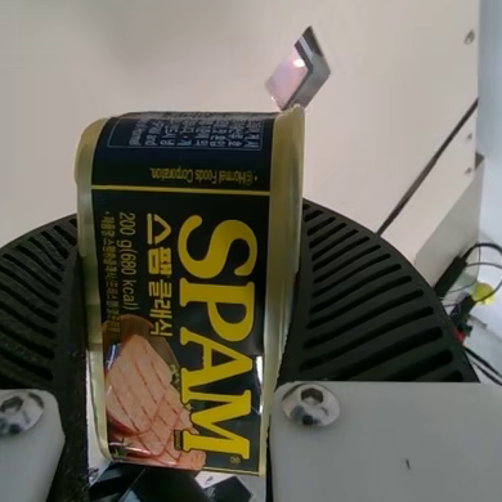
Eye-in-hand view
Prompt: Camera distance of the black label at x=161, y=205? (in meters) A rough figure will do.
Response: I'd estimate 0.10 m.

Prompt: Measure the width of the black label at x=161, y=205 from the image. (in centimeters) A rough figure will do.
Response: The black label at x=161, y=205: about 4 cm.

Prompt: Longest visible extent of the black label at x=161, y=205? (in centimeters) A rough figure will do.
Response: Best guess, 8 cm.

